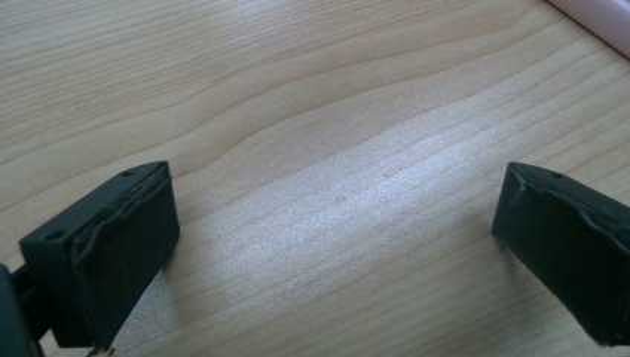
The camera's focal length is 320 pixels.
Tell me how far into the scene the surface at x=220, y=63 sits, measured from the camera. Maybe 11.8 cm.
i need the depth for the surface at x=583, y=142 Around 10.8 cm.
How far is the surface at x=384, y=118 located from the surface at x=358, y=89? approx 1.4 cm
Say whether the surface at x=384, y=118 is located less than 6 cm from the camera that shot this. No.
Estimate the extra distance from the camera to the surface at x=452, y=91 compared with the surface at x=134, y=207. Something like 5.0 cm.
Give me the depth of the surface at x=358, y=89. Estimated at 11.5 cm.
From the camera, how far is the surface at x=73, y=15? Roughly 12.6 cm.
